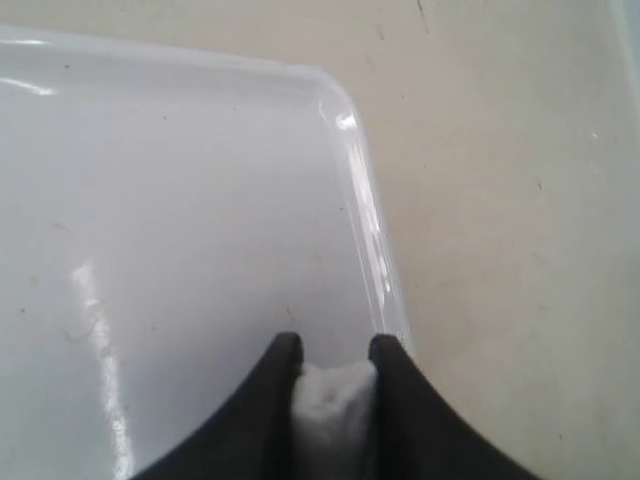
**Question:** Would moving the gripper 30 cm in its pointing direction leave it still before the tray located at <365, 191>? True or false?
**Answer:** false

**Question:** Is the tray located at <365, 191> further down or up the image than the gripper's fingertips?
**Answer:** up

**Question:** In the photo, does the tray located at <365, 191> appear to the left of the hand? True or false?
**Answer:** false

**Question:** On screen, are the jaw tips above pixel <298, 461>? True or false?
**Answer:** true

